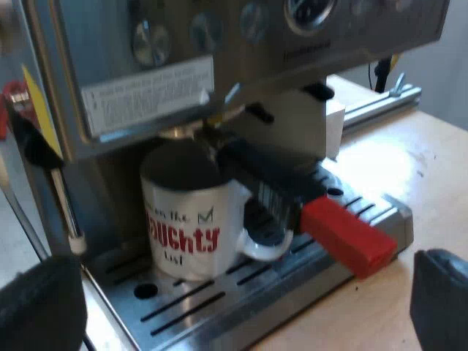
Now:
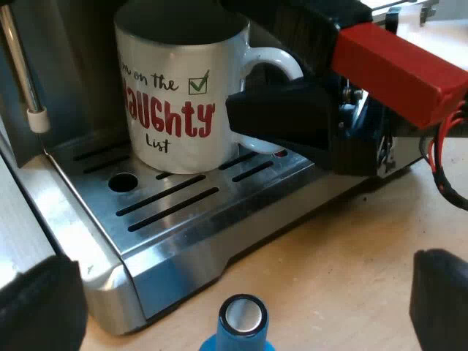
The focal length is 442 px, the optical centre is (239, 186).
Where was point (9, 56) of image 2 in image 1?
[57, 199]
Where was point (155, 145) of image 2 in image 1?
[172, 259]
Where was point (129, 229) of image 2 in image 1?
[152, 334]
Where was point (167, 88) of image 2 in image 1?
[181, 220]
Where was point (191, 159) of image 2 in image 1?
[202, 268]
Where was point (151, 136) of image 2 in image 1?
[168, 252]
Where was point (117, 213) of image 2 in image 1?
[141, 320]
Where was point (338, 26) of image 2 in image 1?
[301, 205]
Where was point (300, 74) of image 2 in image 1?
hidden
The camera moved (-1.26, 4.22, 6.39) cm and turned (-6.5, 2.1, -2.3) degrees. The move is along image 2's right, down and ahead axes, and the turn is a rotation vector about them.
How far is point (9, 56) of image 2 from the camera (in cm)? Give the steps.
Match in image 1: (57, 199)
Lens distortion: small
With the camera's turn undone = (57, 199) rotated by (6.5, -2.1, 2.3) degrees = (38, 141)
Disparity in y = 141 - 56 = 85 px
Pixels from centre = 141 - 186 = -45 px
Depth = (focal length * move down - pixels from centre * move ahead) / disparity = (442 * 4.22 - (-45) * 6.39) / 85 = (1865.24 - (-287.55)) / 85 = 2152.79 / 85 = 25.3 cm
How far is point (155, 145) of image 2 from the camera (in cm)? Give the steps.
Match in image 1: (172, 259)
Lens distortion: small
With the camera's turn undone = (172, 259) rotated by (6.5, -2.1, 2.3) degrees = (154, 205)
Disparity in y = 205 - 145 = 60 px
Pixels from centre = 205 - 186 = 19 px
Depth = (focal length * move down - pixels from centre * move ahead) / disparity = (442 * 4.22 - 19 * 6.39) / 60 = (1865.24 - 121.41) / 60 = 1743.83 / 60 = 29.1 cm
